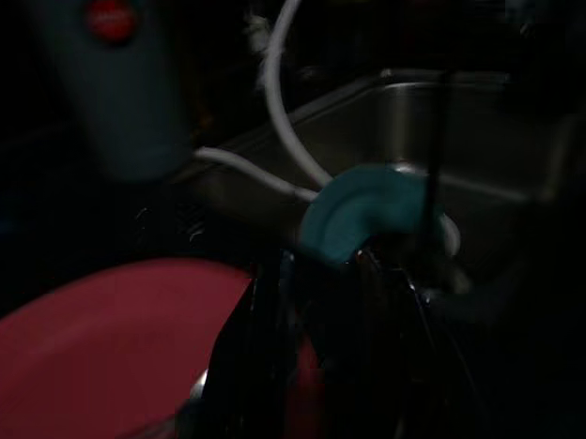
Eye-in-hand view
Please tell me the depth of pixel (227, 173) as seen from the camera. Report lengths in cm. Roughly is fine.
Around 46 cm
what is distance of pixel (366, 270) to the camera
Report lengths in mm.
Around 94 mm
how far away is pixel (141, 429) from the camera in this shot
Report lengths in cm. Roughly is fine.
Around 17 cm
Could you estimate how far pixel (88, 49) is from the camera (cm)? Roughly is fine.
Around 35 cm
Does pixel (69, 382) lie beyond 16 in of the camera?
No
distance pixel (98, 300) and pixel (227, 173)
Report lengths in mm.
Around 247 mm
